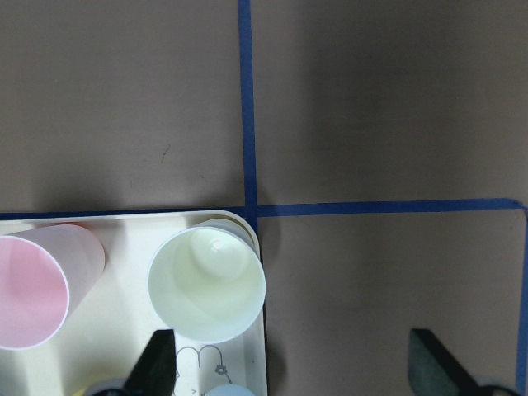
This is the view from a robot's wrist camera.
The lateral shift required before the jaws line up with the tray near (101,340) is 159 millimetres left.
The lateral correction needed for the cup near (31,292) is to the left.
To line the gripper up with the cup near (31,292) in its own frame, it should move 196 millimetres left and 30 millimetres down.
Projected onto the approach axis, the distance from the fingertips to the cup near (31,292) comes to 133 millimetres.
